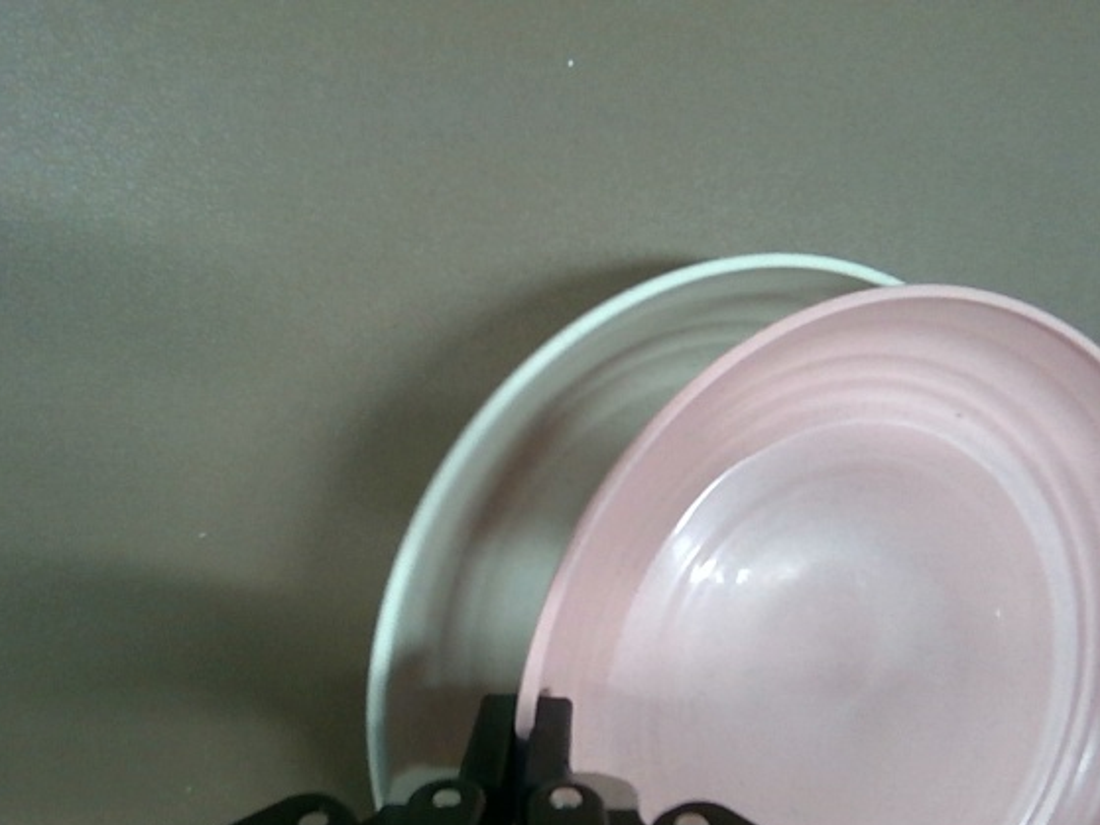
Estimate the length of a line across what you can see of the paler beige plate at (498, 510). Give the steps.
True span ≈ 14.7 cm
Edges: (367, 699), (772, 254)
Span in pixels = √((772 - 367)² + (699 - 254)²) = 602 px
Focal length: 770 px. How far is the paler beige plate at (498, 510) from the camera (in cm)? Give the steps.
Depth = focal length × true span / span in pixels = 770 × 14.7 / 602 = 18.8 cm
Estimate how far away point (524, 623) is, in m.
0.20
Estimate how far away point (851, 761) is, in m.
0.20
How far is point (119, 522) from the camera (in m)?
0.18
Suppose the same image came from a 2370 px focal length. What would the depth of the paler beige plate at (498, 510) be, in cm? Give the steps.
Depth = focal length × true span / span in pixels = 2370 × 14.7 / 602 = 57.9 cm
